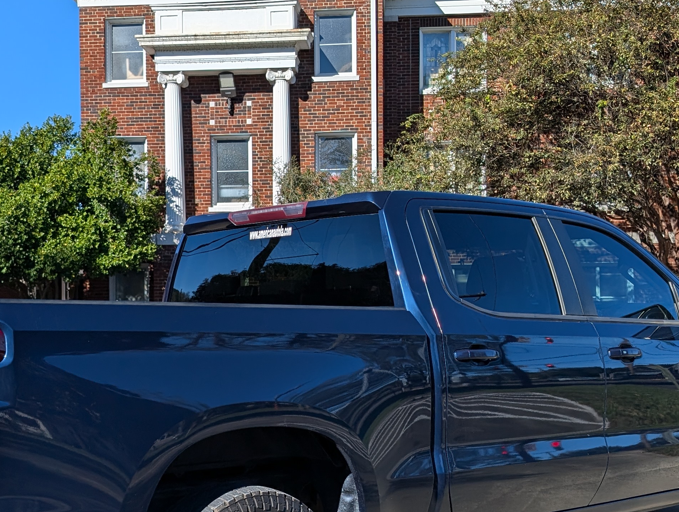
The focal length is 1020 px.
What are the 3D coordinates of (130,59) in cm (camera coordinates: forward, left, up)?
(2696, 553, 517)

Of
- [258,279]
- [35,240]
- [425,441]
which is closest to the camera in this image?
[425,441]

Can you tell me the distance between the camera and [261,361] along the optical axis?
3.50m

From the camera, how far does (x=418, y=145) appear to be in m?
22.5

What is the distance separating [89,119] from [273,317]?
23.8m

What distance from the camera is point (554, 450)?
4476mm

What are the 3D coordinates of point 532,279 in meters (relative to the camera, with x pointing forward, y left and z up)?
(4.76, -0.88, -0.11)

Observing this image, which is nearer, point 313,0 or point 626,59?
point 626,59

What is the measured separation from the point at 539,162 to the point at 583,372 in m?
16.5

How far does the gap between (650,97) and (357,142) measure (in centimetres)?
918

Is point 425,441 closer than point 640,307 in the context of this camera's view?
Yes

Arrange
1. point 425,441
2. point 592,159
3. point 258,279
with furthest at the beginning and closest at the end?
point 592,159 → point 258,279 → point 425,441

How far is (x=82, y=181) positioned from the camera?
2370 cm

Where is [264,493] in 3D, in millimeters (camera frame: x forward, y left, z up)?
(3536, 263, -833)

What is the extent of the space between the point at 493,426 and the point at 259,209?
4.74 feet

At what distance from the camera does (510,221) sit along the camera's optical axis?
4820 millimetres

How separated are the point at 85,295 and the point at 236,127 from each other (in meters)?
6.08

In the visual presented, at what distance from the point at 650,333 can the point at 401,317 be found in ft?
5.71

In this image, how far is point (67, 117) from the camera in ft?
81.8

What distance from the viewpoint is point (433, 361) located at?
4.04 m

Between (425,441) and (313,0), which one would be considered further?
(313,0)

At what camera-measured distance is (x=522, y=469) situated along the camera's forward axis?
4327 millimetres

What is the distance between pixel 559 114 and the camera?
2056 centimetres
